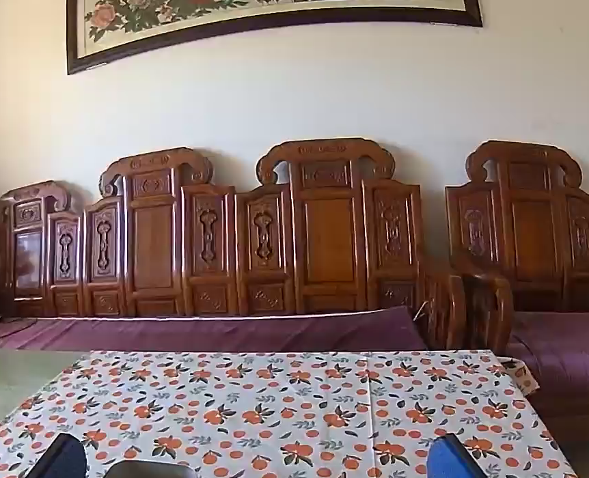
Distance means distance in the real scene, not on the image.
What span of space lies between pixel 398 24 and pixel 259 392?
1490 mm

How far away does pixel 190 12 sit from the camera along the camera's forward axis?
1.598 meters

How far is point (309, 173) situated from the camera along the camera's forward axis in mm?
1601

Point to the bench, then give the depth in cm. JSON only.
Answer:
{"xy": [168, 332], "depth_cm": 140.2}

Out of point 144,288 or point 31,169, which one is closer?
point 144,288

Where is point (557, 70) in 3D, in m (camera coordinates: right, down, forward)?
(1.121, -0.778, 1.447)

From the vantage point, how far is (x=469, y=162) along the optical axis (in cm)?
152.4

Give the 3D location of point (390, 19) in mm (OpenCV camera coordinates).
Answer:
(395, -903, 1512)

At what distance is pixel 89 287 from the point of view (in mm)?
1690

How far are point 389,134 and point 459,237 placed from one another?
475mm

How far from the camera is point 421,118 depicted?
1563mm

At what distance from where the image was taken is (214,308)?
5.247 ft

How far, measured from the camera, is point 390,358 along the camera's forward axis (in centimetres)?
86.6

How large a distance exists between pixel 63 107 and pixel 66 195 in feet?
1.448

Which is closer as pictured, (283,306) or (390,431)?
(390,431)

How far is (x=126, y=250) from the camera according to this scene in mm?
1681

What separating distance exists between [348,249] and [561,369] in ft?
2.837

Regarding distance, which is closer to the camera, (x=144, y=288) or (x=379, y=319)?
(x=379, y=319)
